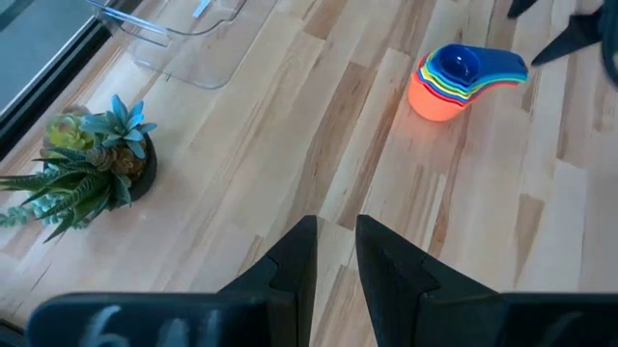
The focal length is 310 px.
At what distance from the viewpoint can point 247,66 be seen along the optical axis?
17.04 inches

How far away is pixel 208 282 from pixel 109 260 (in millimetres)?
108

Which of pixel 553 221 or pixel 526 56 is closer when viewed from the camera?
pixel 553 221

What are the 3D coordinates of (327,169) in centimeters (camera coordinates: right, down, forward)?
(2.1, -0.9, 38.7)

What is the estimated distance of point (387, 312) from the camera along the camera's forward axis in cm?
7.6

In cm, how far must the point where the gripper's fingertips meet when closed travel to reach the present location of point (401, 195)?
29.1

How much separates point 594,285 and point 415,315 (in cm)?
44.0

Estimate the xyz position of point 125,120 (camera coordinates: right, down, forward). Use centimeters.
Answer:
(-17.7, -5.4, 29.5)

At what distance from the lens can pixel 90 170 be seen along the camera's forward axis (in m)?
0.27

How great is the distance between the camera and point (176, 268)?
1.092ft

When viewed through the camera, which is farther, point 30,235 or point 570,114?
point 570,114

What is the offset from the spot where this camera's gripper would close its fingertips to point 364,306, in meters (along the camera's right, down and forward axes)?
(0.047, 0.120, 0.224)

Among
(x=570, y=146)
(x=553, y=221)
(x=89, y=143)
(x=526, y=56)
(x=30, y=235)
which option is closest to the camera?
(x=89, y=143)

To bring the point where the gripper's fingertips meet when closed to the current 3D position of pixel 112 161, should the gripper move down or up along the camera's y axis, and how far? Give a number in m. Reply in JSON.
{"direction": "up", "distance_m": 0.032}

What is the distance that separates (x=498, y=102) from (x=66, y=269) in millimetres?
576

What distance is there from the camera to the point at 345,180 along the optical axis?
0.38 meters

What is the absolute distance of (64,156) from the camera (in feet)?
0.93

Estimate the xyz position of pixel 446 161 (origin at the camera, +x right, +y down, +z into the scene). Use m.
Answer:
(0.176, -0.019, 0.404)

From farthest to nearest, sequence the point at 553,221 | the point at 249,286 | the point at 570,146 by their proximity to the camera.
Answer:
the point at 570,146 > the point at 553,221 > the point at 249,286

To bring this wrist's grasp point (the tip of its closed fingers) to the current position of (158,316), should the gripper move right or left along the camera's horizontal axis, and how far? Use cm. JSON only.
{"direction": "left", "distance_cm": 2.8}

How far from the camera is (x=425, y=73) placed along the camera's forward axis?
371 mm

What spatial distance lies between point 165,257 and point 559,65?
618 mm

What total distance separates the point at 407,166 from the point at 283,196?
162 mm

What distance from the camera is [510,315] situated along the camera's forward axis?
1.44 inches

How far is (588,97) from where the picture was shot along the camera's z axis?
1.506ft

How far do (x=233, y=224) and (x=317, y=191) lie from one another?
0.343 ft
